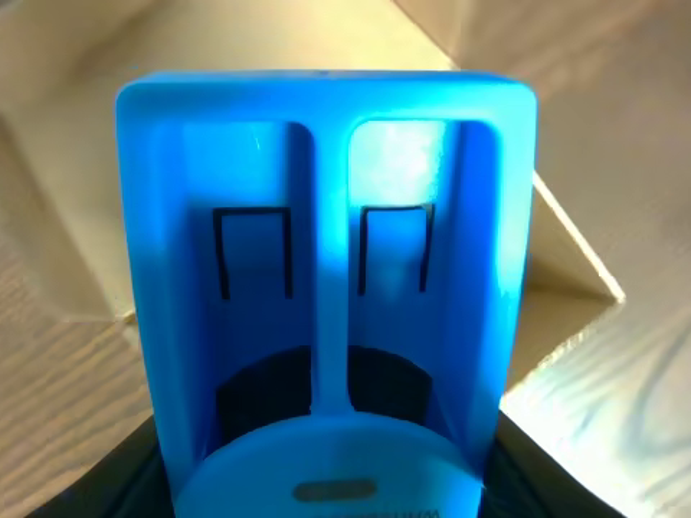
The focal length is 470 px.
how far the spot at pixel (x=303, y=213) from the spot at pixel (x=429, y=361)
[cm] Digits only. 3.5
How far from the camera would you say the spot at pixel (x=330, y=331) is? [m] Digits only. 0.065
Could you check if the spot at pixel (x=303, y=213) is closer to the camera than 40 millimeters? no
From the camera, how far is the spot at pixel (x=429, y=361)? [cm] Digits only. 8.2
